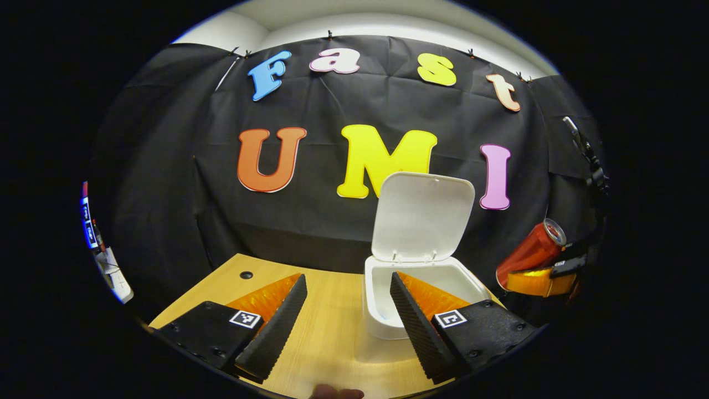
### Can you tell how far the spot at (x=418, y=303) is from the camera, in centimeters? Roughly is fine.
9

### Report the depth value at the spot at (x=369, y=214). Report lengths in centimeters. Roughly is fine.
61

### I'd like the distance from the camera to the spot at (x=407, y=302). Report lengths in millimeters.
95

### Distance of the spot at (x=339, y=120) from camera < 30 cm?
nope

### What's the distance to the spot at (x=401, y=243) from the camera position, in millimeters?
311

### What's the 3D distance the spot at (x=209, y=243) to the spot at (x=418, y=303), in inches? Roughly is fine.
35

